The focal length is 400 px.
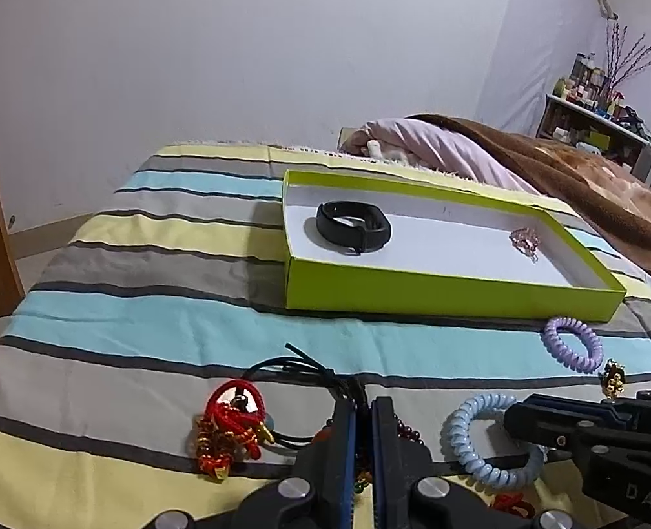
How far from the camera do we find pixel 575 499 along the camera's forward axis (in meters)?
0.139

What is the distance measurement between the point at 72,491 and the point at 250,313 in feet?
0.445

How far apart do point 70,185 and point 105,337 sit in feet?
3.751

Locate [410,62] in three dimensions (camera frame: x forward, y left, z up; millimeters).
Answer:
(1451, -326, 836)

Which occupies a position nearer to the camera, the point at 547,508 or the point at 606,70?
the point at 547,508

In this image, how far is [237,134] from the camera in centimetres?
128.2

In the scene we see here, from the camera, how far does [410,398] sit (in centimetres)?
18.6

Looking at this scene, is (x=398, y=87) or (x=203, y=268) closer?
(x=203, y=268)

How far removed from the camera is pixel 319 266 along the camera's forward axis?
0.705 feet

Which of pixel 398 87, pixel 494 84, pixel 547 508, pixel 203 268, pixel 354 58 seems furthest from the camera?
pixel 494 84

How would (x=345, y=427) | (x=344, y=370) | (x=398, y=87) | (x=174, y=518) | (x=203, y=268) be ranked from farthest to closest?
(x=398, y=87)
(x=203, y=268)
(x=344, y=370)
(x=345, y=427)
(x=174, y=518)

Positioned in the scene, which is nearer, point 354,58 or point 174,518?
point 174,518

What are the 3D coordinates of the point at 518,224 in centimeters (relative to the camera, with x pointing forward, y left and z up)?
(38.6, -20.3, 4.6)

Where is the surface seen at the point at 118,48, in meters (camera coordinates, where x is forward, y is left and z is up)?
(0.911, 0.605, 0.636)

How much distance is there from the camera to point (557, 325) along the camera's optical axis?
0.825ft

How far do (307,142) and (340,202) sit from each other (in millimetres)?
1186

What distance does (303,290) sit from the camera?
222 millimetres

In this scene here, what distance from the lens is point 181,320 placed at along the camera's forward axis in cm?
20.6

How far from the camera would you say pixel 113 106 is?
100.2 centimetres

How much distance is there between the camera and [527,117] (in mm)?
2057

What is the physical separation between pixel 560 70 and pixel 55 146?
2.614 m

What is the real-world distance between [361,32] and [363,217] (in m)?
1.256

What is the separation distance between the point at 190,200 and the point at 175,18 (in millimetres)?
975
